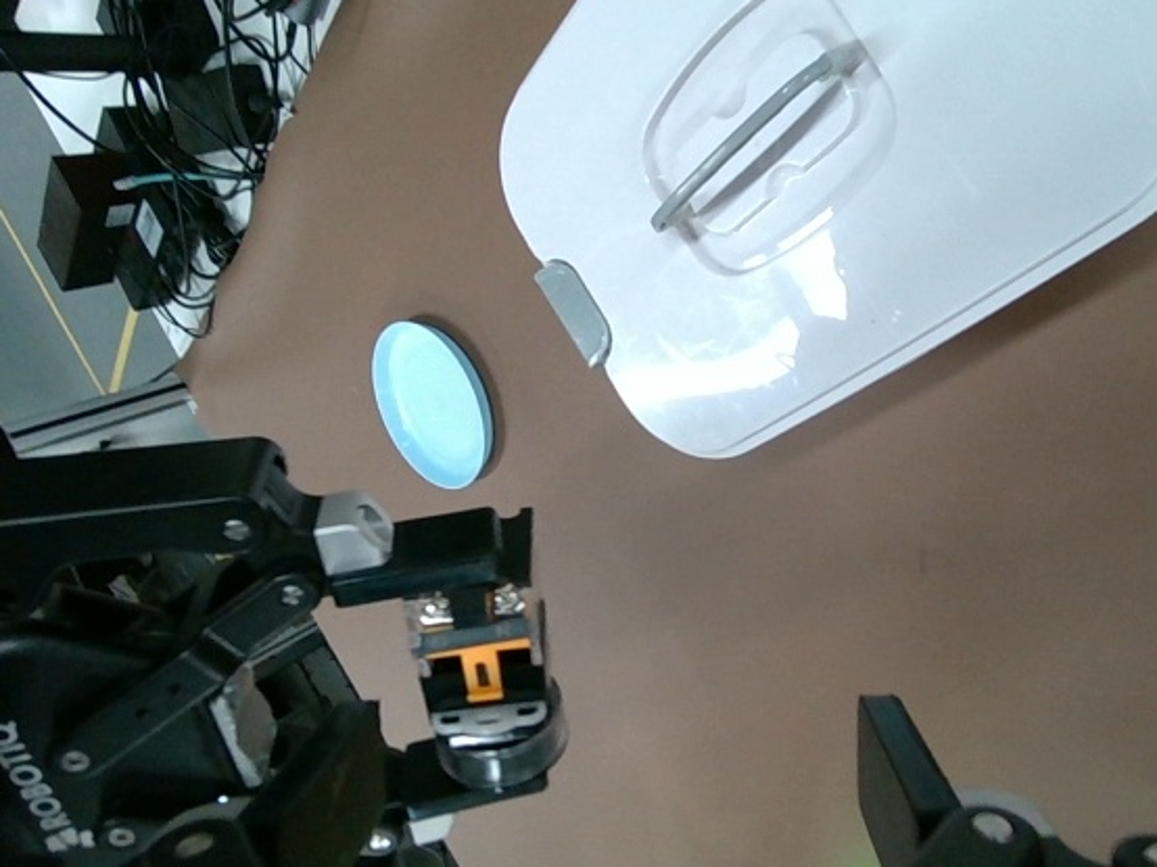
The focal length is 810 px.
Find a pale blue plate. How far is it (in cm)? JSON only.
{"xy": [433, 406], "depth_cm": 86.5}
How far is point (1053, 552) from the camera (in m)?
0.507
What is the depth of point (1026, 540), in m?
0.515
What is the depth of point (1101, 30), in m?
0.276
